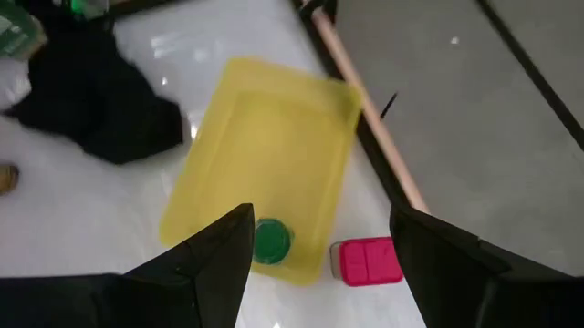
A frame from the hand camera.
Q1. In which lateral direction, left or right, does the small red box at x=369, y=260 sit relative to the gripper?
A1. right

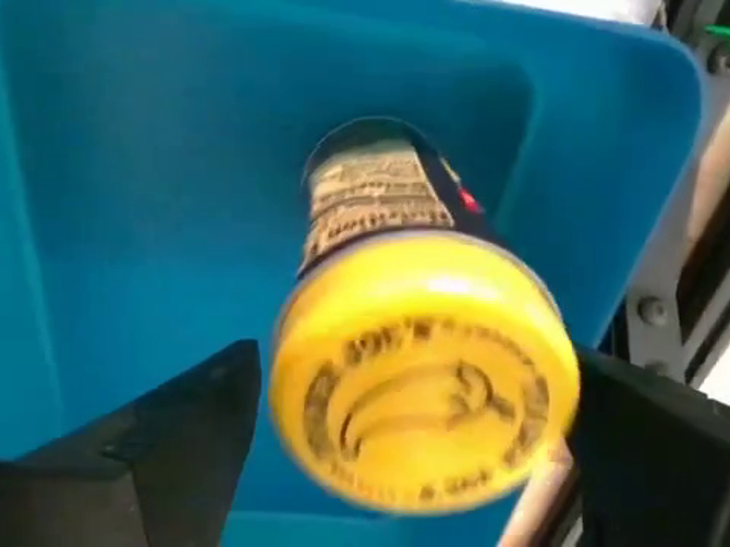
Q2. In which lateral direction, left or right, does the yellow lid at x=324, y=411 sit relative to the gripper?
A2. left

